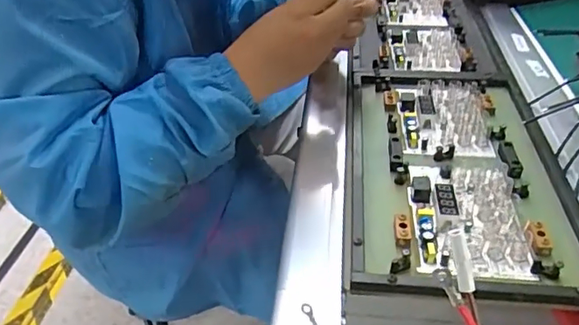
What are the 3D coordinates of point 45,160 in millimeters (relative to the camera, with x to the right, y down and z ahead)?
(-225, -2, 489)

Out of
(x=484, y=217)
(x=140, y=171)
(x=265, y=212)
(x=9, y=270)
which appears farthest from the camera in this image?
(x=9, y=270)

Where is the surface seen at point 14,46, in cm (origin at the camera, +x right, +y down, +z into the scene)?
(-23.3, -9.8, 44.9)

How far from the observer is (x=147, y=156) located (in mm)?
519

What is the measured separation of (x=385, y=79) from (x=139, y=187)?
33.3cm

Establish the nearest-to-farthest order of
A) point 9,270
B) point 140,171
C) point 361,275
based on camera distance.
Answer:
point 361,275
point 140,171
point 9,270

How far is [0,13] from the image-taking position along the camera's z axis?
45.6 centimetres

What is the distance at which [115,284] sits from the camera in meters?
0.74

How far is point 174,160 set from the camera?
53.4cm

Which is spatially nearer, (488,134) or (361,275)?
(361,275)

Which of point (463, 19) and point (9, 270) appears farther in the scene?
point (9, 270)

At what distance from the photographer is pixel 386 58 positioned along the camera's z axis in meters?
0.71

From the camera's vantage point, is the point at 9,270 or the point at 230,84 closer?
the point at 230,84

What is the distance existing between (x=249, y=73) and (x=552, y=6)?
65.3cm

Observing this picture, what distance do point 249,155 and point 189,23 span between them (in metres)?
0.21

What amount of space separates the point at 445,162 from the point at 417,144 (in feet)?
0.13

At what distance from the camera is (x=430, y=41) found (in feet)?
2.49

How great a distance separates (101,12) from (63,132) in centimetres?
11.4

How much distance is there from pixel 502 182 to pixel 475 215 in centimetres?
5.3

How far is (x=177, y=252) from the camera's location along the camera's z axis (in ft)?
2.37

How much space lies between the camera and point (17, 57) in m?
0.45

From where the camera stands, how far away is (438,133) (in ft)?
1.85

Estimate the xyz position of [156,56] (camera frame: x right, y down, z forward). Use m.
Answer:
(-0.154, -0.123, 0.612)
